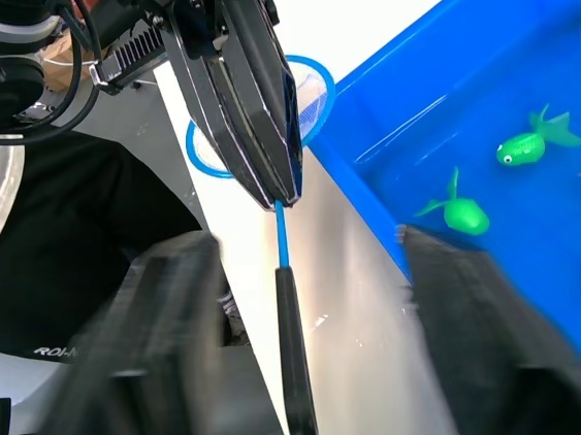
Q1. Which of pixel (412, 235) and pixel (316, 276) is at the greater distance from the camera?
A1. Pixel (316, 276).

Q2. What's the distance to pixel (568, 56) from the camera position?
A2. Around 24.7 cm.

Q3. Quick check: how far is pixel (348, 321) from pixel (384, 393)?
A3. Around 4.5 cm.

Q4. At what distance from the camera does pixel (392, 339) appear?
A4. Around 22.6 cm.

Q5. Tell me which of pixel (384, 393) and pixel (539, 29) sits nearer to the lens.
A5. Pixel (384, 393).

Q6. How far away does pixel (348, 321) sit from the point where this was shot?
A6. Around 24.5 cm.

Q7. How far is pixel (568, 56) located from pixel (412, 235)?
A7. Around 23.7 cm.

